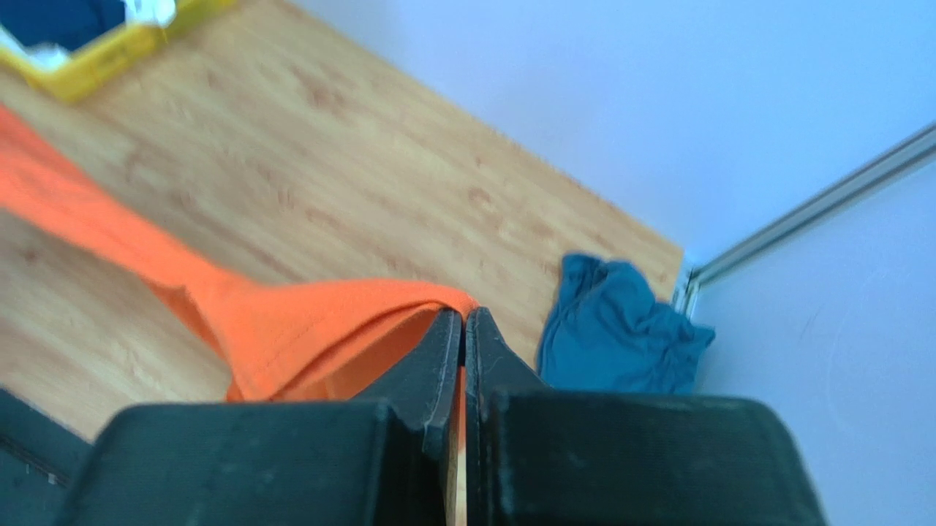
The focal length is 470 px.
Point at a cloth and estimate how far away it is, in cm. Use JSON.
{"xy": [622, 345], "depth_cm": 67.1}
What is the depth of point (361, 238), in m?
0.68
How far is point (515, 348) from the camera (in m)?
0.67
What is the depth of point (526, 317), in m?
0.69
